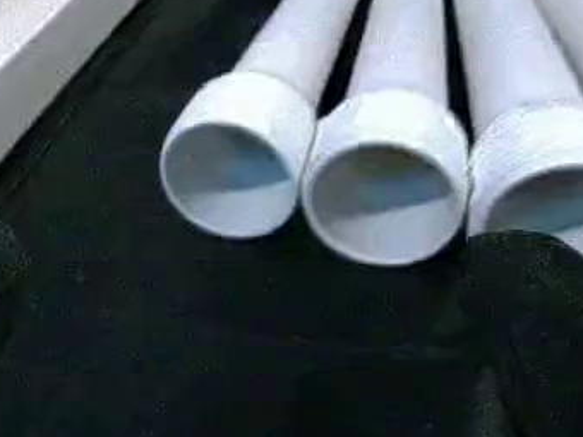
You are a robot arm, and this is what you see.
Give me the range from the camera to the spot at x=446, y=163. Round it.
0.22 m.

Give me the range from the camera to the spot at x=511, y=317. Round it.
0.09 m.

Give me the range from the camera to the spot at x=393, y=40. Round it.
0.28 m.

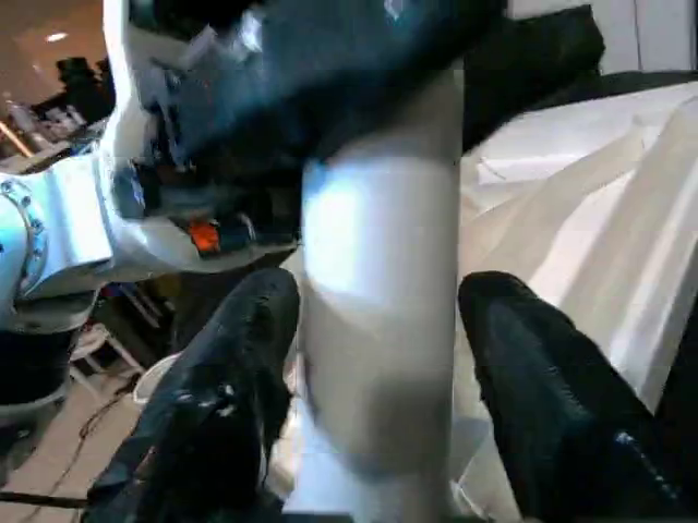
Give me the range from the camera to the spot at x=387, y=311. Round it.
0.09 m.

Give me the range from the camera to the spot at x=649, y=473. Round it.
0.05 m.

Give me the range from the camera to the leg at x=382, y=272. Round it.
0.09 m.

